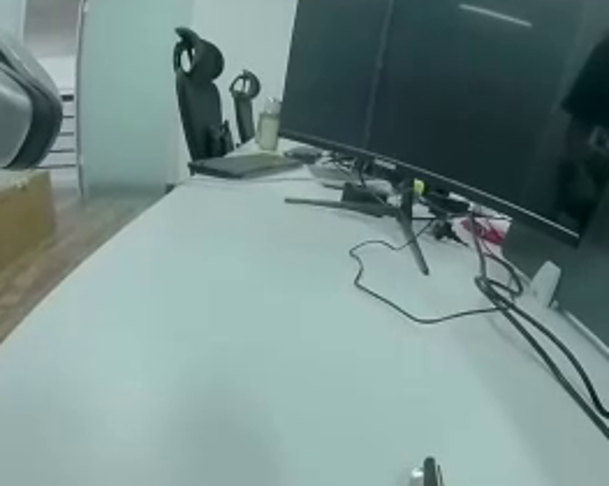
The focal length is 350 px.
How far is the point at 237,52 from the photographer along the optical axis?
3357 mm

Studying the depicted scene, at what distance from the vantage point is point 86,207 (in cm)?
310.2

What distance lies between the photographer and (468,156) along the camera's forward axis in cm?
45.2

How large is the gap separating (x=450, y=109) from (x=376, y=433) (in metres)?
0.441

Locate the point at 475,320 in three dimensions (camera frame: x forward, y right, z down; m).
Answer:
(0.341, 0.184, 0.075)

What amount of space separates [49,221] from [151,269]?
9.144 feet

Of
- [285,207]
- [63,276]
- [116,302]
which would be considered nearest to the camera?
[116,302]

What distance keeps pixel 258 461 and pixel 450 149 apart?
0.458 meters

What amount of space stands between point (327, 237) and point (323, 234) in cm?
1.1

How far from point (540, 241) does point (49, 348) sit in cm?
60.2

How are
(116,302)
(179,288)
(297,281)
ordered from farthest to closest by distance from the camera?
1. (297,281)
2. (179,288)
3. (116,302)

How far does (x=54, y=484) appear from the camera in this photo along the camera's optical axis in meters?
0.131

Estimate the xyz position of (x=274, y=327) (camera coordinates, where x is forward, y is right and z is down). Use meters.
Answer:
(0.282, -0.026, 0.067)

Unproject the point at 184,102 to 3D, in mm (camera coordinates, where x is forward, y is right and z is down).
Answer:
(1205, -399, -478)

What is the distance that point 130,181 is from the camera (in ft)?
11.629

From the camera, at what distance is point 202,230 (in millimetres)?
483

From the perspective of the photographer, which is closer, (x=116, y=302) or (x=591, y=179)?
(x=116, y=302)

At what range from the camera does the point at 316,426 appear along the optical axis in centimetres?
18.5

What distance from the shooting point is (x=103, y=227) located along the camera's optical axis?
8.673 ft

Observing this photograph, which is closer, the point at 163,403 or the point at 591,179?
the point at 163,403

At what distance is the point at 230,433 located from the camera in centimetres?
17.5

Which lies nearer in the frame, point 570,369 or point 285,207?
point 570,369

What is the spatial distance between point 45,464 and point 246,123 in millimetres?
2176
